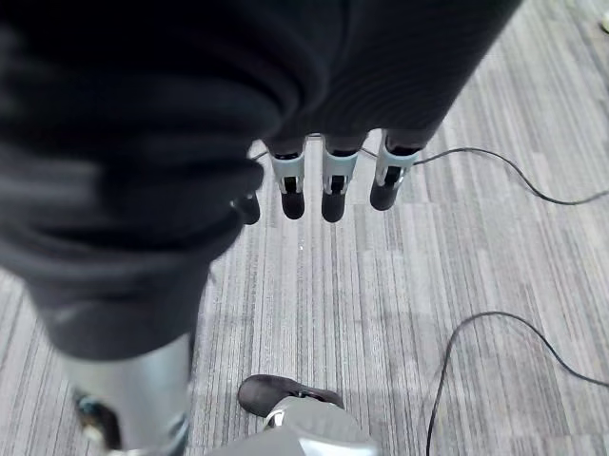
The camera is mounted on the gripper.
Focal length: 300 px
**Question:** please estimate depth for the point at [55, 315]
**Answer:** 58 millimeters

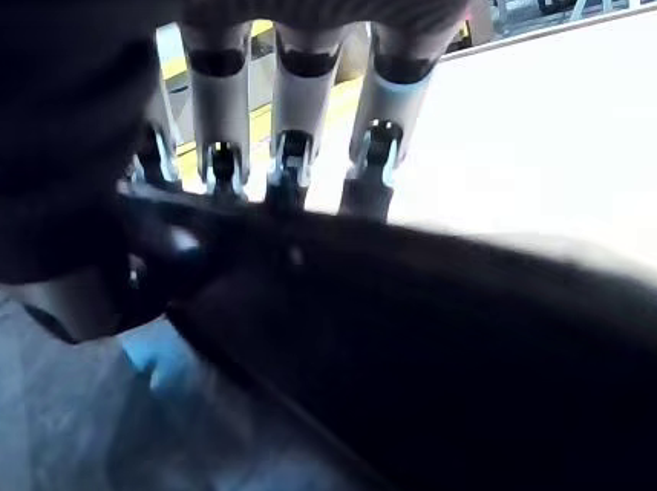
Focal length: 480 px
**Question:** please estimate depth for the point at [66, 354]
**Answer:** 158 millimeters

